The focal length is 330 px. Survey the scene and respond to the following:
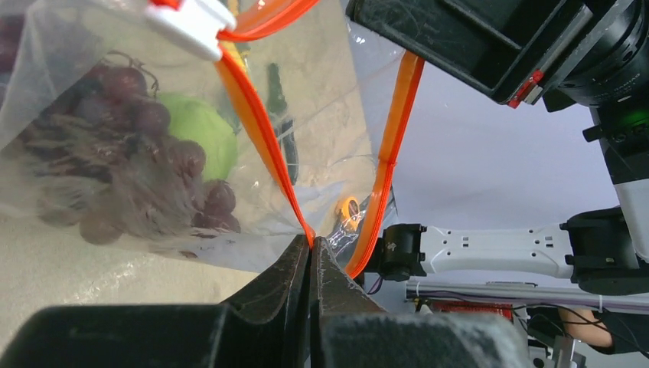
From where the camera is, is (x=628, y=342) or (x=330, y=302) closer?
(x=330, y=302)

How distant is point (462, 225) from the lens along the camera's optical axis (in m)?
0.804

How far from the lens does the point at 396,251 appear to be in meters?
0.526

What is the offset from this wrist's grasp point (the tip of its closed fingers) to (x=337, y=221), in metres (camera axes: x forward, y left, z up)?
(0.450, -0.024, -0.040)

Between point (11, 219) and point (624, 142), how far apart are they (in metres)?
0.421

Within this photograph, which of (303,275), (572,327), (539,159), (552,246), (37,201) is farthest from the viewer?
(572,327)

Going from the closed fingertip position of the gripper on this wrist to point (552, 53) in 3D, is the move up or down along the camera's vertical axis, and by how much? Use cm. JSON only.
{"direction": "up", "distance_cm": 8.5}

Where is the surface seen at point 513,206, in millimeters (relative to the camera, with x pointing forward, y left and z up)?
(736, -413, -48)

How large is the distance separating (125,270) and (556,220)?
78.7 cm

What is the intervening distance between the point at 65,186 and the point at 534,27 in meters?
0.321

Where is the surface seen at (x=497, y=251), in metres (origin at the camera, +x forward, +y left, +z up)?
(0.463, -0.238, -0.094)

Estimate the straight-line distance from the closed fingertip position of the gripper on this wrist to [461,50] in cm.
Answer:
11.0

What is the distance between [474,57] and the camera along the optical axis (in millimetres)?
154

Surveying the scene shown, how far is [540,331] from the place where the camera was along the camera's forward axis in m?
0.807

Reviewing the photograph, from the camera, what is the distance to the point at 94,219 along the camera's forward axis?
0.263m

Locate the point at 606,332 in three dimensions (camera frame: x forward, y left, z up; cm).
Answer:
(74.5, -63.3, -33.4)

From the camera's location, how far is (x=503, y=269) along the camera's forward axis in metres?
0.464

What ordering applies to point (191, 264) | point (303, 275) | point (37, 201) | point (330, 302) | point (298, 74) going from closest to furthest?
point (330, 302)
point (303, 275)
point (37, 201)
point (191, 264)
point (298, 74)

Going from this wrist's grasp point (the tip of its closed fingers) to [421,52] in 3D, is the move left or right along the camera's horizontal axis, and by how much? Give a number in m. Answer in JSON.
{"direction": "right", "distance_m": 0.049}

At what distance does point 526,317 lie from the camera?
0.818 metres

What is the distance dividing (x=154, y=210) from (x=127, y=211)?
0.81 inches

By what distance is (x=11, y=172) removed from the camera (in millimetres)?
230

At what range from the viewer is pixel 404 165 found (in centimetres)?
82.2

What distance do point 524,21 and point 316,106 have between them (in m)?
0.447

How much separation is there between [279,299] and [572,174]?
775 mm

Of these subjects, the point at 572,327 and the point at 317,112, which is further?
the point at 572,327

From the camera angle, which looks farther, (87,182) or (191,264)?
(191,264)
